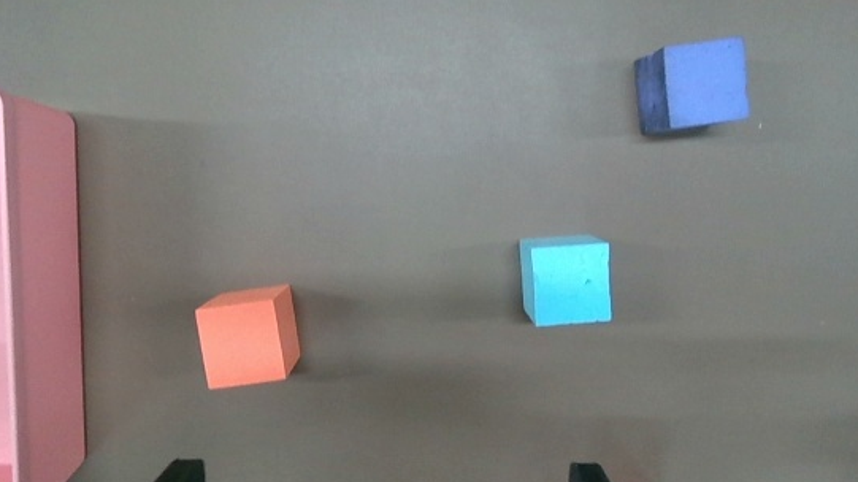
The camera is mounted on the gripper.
Is it accurate to tell a viewer of this photo that the block at [245, 325] sits on the right side of the light blue foam cube at [566, 270]?
no
Suppose the image is cut down the middle and the two halves trade places. Would the light blue foam cube at [566, 270] then sit in the right-hand half?
no
Which direction, left or right, would you tug the block at [245, 325] to get it farther from the middle of the image?
left
